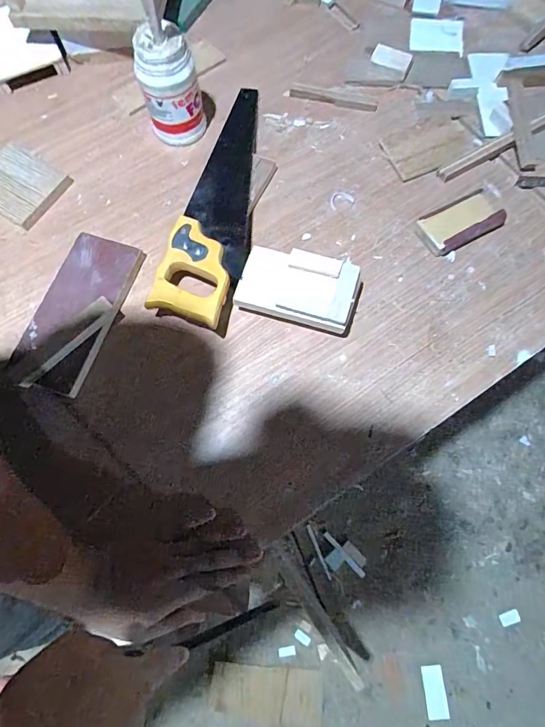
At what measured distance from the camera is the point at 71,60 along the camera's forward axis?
68.8 centimetres

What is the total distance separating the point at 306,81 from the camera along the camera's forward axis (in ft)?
2.202

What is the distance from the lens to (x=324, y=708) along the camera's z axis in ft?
3.341

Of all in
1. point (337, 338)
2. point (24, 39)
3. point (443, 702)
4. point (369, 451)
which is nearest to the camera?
point (369, 451)

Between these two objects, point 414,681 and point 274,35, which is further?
point 414,681

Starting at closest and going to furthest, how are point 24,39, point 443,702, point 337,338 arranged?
1. point 337,338
2. point 24,39
3. point 443,702

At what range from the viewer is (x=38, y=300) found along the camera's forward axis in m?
0.571

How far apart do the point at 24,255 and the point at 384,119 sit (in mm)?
558

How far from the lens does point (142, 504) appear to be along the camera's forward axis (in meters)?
0.483

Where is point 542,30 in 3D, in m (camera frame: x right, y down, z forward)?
(0.440, -0.542, 0.706)

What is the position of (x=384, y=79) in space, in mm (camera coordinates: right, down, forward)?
(172, -435, 665)

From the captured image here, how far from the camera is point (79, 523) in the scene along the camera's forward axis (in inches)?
18.30

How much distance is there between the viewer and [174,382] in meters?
0.533

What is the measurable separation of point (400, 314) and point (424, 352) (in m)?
0.059

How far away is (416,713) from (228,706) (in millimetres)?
445

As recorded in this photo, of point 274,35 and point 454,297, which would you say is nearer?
point 454,297

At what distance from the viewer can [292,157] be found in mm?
638

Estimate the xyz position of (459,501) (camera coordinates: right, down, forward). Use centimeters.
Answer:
(50.3, 37.0, 115.7)

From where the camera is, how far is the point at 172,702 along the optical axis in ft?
3.413

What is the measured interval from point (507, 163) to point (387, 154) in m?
0.173

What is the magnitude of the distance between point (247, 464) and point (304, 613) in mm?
782

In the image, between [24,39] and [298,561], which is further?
[298,561]

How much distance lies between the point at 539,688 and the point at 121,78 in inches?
59.78
